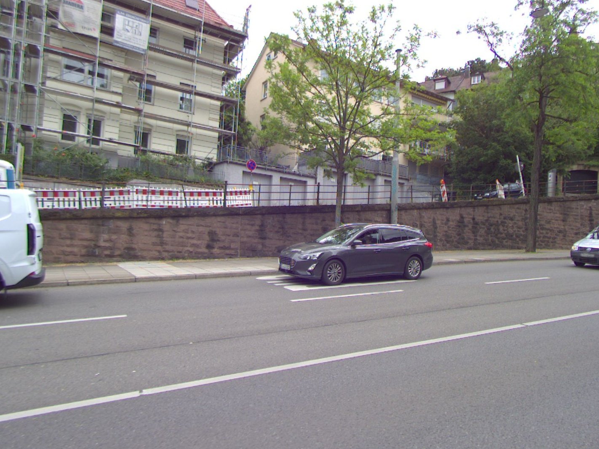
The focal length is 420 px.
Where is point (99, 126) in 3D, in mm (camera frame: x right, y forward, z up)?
(-11490, 23529, 5391)

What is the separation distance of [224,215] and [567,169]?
37677 mm

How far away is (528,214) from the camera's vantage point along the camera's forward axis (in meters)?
21.9

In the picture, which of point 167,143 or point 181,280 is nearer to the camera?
point 181,280

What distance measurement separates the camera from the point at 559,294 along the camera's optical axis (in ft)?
30.9

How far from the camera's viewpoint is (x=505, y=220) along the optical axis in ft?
80.7

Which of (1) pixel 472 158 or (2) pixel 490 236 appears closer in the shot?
(2) pixel 490 236

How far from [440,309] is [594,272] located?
9.17 m

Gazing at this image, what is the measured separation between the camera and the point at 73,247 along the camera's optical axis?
13.1 m

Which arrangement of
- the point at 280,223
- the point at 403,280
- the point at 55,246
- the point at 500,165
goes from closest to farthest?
1. the point at 55,246
2. the point at 403,280
3. the point at 280,223
4. the point at 500,165

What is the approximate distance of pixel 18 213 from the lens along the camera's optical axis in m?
6.85

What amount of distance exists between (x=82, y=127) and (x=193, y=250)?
13.1m

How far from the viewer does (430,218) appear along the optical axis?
22.1 metres

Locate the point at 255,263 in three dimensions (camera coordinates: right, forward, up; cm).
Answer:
(-135, 1267, -114)

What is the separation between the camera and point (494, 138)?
32.6m

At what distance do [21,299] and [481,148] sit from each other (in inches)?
1271

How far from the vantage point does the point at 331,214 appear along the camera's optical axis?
18.6 meters

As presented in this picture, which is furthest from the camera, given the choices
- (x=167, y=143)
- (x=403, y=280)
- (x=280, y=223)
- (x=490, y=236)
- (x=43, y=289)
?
(x=167, y=143)

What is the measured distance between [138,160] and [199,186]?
14.0ft

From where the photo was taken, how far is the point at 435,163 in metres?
40.0

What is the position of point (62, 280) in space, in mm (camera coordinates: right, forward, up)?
(-5284, 9104, -1205)

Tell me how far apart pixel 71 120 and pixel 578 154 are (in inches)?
1505

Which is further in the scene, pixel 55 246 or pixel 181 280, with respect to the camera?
pixel 181 280
